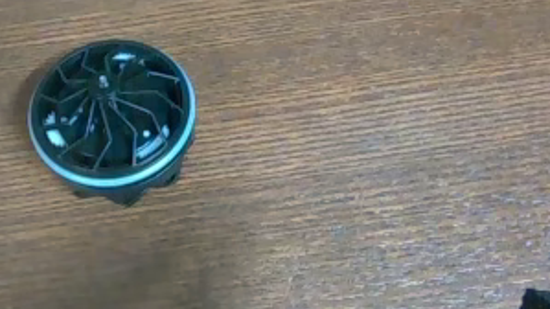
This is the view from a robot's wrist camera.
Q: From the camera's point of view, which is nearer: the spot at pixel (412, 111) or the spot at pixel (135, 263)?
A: The spot at pixel (135, 263).
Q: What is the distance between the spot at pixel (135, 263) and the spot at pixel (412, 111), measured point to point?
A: 11.0cm.
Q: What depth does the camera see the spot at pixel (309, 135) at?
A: 21.0cm.
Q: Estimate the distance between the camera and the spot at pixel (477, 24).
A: 23.8cm.
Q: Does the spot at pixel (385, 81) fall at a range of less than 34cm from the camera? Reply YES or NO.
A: YES.
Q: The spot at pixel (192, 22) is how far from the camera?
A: 22.7cm.
